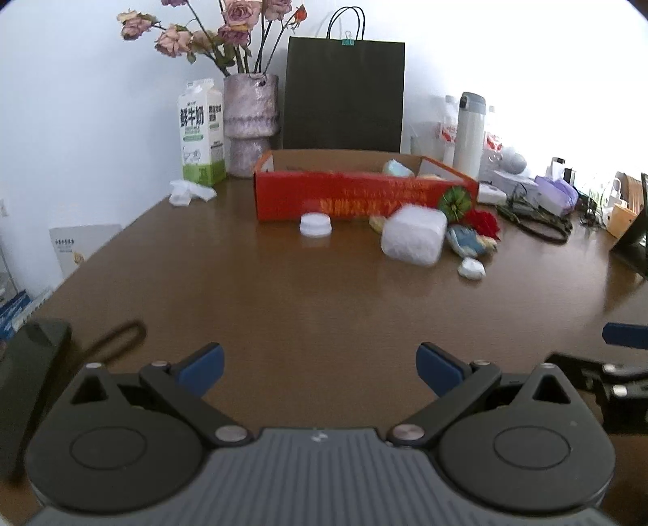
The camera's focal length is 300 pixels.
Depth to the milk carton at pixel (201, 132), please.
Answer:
53 cm
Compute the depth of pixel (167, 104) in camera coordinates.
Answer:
65 cm
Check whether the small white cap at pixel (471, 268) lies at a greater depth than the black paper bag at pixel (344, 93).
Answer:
Nope
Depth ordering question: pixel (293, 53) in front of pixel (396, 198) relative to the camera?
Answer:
Nope
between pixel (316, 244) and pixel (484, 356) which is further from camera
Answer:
Pixel (316, 244)
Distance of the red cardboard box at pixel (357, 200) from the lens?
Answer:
40 cm
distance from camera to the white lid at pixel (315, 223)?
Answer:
37 cm
